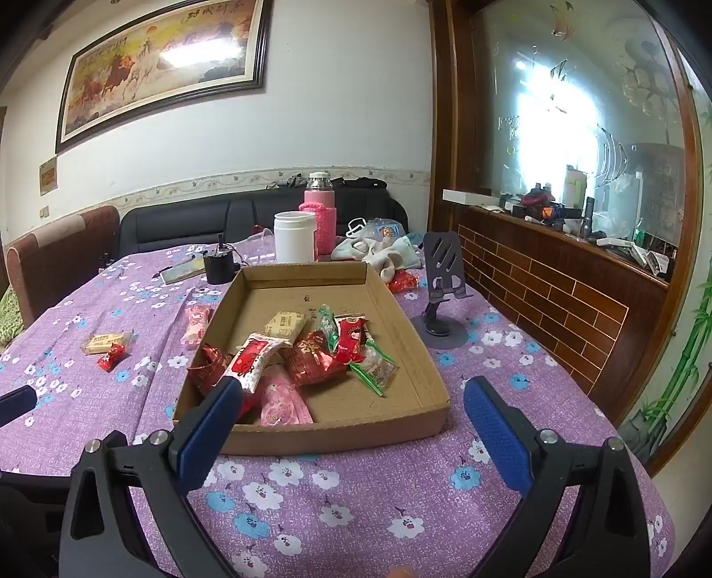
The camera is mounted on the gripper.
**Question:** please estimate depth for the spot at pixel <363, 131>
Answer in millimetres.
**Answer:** Roughly 1565 mm.

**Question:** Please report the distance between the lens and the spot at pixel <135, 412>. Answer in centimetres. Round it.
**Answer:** The camera is 18 cm from the spot at pixel <135, 412>.

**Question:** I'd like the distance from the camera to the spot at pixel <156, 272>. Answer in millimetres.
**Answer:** About 521 mm.

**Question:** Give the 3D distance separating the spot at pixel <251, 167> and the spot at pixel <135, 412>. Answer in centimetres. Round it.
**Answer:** Straight line: 171 cm.

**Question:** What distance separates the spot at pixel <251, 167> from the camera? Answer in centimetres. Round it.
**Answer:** It's 153 cm away.

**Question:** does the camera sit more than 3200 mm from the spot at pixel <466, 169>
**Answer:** nope

